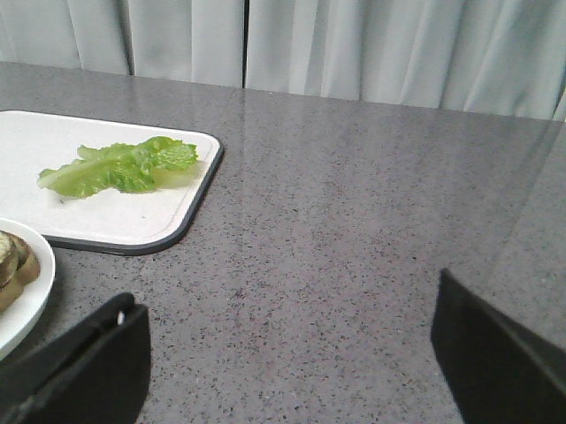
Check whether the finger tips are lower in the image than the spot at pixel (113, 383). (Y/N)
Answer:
N.
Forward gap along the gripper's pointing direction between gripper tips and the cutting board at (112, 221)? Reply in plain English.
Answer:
About 0.275 m along the axis.
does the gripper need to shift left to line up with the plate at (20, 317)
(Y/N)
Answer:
Y.
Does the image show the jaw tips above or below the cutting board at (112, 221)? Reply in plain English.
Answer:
The jaw tips appear below the cutting board at (112, 221) in the image.
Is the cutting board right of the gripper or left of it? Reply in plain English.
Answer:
Left for the cutting board.
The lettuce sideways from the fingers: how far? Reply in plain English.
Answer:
It's 0.173 m left.
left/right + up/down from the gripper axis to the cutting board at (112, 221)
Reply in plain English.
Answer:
Move the gripper 0.161 m left and 0.088 m down.
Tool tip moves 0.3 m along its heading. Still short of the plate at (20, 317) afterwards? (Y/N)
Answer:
N.
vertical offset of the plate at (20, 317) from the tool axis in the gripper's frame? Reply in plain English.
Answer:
The up/down move of the end effector in its own frame that lines it up with the plate at (20, 317) is 0.109 m down.
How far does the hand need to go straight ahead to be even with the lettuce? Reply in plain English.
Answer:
I'd say 0.342 m.
